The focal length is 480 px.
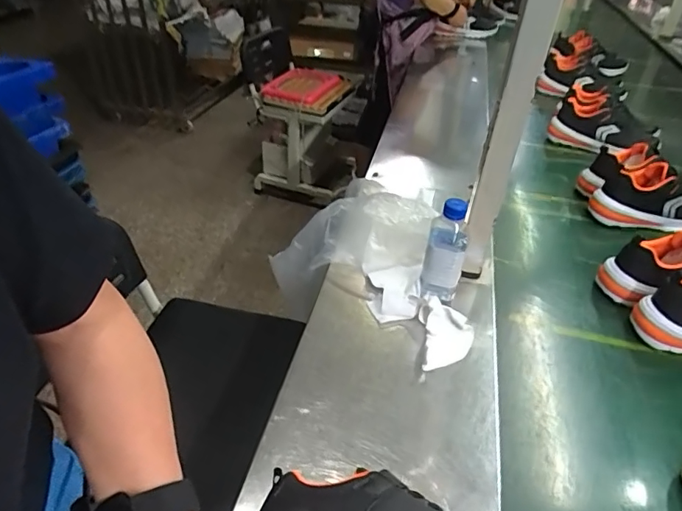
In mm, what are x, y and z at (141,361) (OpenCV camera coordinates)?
(-143, 75, 346)

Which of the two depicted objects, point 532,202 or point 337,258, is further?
point 532,202

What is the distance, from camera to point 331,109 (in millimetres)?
1970

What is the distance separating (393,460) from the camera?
53.7cm

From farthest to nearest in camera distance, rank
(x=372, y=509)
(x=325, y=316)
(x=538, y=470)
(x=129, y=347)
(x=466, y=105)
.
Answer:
(x=466, y=105) → (x=325, y=316) → (x=538, y=470) → (x=372, y=509) → (x=129, y=347)

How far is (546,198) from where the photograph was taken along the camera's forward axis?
41.32 inches

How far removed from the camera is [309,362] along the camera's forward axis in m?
0.653

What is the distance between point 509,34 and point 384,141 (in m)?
1.076

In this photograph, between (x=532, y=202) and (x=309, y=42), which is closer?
(x=532, y=202)

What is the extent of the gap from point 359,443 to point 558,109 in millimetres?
1132

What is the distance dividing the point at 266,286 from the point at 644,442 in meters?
1.217

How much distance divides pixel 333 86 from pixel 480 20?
2.039 feet

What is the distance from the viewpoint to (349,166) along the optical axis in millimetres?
2291

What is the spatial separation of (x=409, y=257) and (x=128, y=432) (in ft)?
1.843

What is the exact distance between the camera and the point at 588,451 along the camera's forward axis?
0.596 meters

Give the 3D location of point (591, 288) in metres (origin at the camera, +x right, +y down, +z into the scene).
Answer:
(0.423, 0.055, 0.819)

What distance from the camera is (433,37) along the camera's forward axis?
184.9 centimetres

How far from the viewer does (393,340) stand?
0.685 meters

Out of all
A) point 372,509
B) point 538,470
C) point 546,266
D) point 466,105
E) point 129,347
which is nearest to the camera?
point 129,347

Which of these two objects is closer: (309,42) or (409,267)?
(409,267)

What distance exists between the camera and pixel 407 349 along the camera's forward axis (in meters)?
0.672

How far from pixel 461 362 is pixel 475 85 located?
1.318 m

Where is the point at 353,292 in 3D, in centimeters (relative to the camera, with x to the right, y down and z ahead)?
(1.9, 5.9, 76.6)
